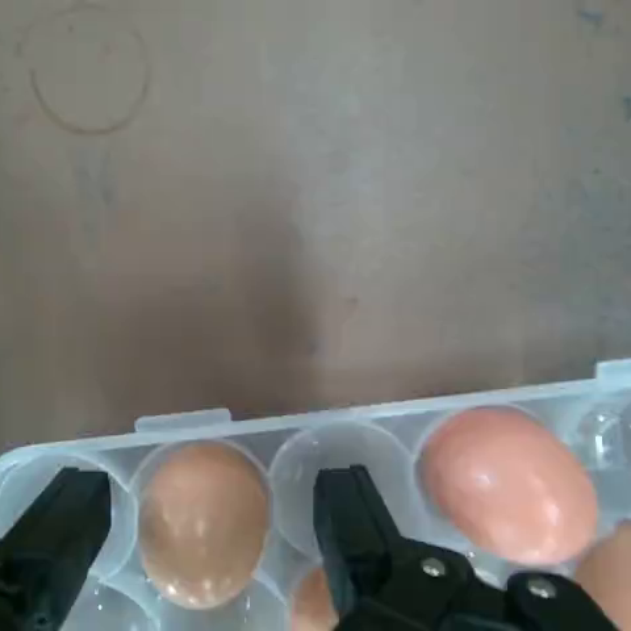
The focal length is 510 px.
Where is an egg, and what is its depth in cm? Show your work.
Position in the image: (203, 519)
Endpoints: (138, 529), (269, 520)
Apparent size = √((269 - 138)² + (529 - 520)²) = 131 px
Actual size ≈ 4.1 cm
Depth = focal length · actual size / apparent size = 510 · 4.1 / 131 = 16.0 cm
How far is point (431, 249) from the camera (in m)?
0.18
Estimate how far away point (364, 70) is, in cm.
17.5
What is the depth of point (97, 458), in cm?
16.8
